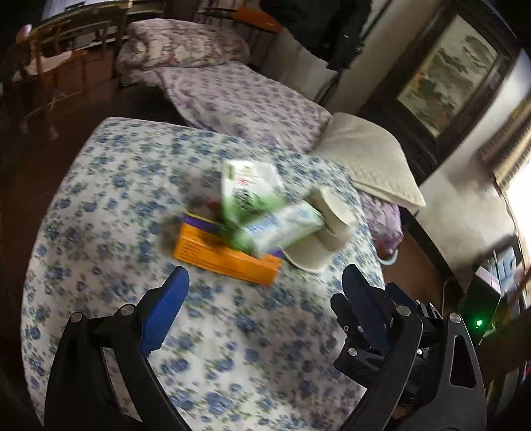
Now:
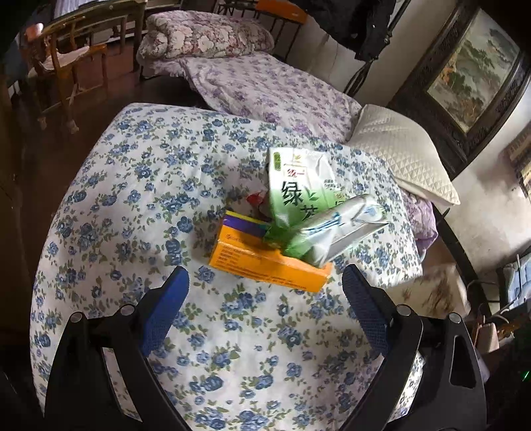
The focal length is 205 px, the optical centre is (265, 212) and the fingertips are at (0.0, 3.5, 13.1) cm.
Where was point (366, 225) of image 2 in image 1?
[300, 226]
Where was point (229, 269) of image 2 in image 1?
[191, 262]
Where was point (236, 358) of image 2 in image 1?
[199, 343]
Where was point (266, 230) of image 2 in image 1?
[220, 229]
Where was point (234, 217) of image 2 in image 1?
[194, 218]
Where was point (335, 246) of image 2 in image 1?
[274, 243]
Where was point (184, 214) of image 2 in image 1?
[153, 219]
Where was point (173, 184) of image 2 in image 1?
[144, 193]
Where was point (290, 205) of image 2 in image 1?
[240, 209]
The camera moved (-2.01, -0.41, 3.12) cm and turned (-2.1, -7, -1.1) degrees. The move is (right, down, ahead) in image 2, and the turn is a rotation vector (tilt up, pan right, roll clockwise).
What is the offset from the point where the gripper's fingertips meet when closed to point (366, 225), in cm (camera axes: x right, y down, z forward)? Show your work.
Match in image 1: (300, 226)
Lens distortion: too large to triangulate
Estimated depth ~ 11.6 cm
Right of the camera ~ 6.2 cm
Down from the camera ~ 0.8 cm
Offset = (right, down, depth) - fingertips = (6.2, 0.8, 11.6) - (0.0, 3.5, 13.1) = (6.2, -2.7, -1.5) cm
Between the fingers? no
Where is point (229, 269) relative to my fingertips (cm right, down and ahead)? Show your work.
Match in image 1: (191, 262)
Lens distortion: too large to triangulate
Estimated depth ~ 14.1 cm
Right of the camera ~ -2.6 cm
Down from the camera ~ 4.1 cm
Offset = (right, down, depth) - fingertips = (-2.6, 4.1, 14.1) - (0.0, 3.5, 13.1) = (-2.6, 0.6, 1.0) cm
Between the fingers? maybe
